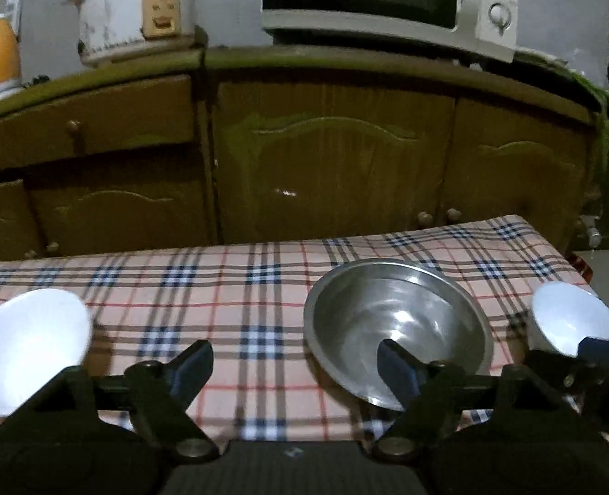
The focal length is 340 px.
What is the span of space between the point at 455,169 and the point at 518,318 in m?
0.282

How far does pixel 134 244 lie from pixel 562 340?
0.675m

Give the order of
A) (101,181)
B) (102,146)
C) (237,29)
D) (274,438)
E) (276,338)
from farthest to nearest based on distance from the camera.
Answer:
(237,29) → (101,181) → (102,146) → (276,338) → (274,438)

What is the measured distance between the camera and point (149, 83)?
414mm

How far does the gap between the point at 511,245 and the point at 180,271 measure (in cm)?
49.1

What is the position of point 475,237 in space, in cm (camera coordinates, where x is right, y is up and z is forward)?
(27.1, 1.9, 49.4)

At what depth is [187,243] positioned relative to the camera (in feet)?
1.919

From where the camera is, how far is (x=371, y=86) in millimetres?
456

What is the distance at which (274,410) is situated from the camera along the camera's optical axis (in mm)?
252

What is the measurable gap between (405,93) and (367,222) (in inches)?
8.73

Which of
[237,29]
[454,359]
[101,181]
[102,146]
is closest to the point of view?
[454,359]

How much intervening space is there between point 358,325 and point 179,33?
0.643 m

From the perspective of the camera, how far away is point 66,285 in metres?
0.356

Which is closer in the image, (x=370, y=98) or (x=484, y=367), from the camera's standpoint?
(x=484, y=367)

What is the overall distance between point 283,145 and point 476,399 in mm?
467

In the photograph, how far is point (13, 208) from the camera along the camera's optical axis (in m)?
0.499

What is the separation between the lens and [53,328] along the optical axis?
0.262 m

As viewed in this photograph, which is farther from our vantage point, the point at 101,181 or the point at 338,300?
the point at 101,181

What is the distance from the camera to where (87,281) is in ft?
1.201

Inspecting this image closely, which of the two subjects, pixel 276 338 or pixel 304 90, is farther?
pixel 304 90

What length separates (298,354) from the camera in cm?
30.1

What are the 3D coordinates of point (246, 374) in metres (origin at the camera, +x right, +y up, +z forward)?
(-0.050, -0.109, 0.279)

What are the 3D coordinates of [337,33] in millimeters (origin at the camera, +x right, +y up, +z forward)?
(56, 358, 489)
